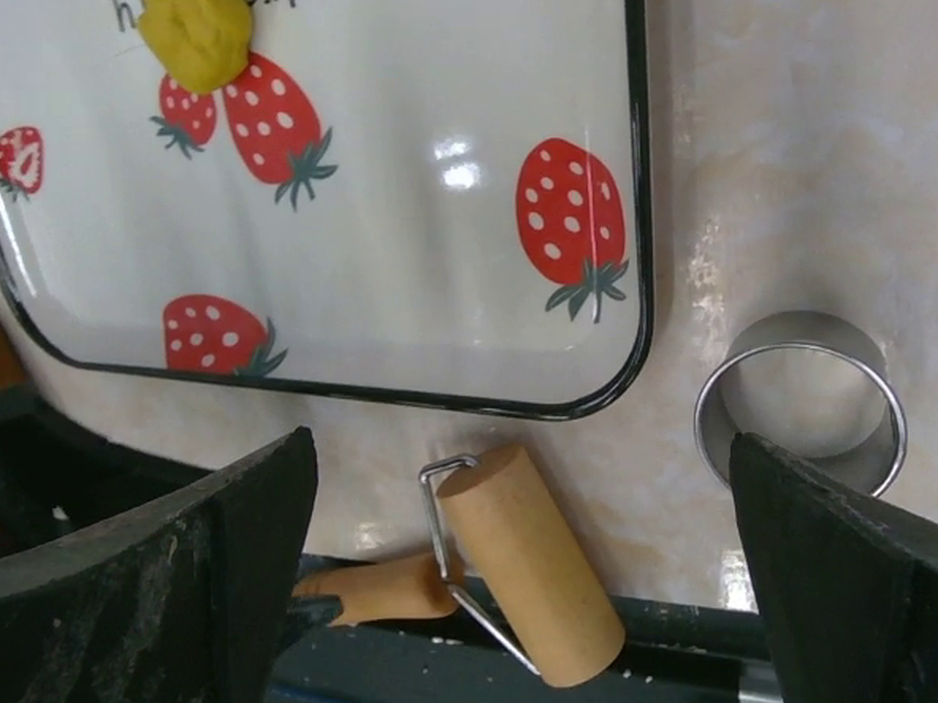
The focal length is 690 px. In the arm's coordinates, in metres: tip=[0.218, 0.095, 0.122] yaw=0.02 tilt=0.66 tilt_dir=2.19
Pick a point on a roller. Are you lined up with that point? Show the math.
Roller: at (526, 566)
Spot straight below the gripper: (643, 318)
Offset right in the image ≈ -0.034 m
Offset up in the image ≈ -0.096 m
Image right, in the arm's axes = (cos(yaw), sin(yaw)) = (cos(0.02), sin(0.02)) = (1.000, 0.020)
Image up, in the arm's axes = (-sin(yaw), cos(yaw)) = (-0.020, 1.000)
Move = offset right × image right + offset up × image up = -0.034 × (1.000, 0.020) + (-0.096) × (-0.020, 1.000) = (-0.032, -0.097) m
Goal = tip + move = (0.218, 0.095) + (-0.032, -0.097) = (0.186, -0.002) m
Distance to move = √((-0.032)² + (-0.097)²) = 0.102 m
Lined up (within 0.02 m)? 0.102 ≥ 0.02, so no
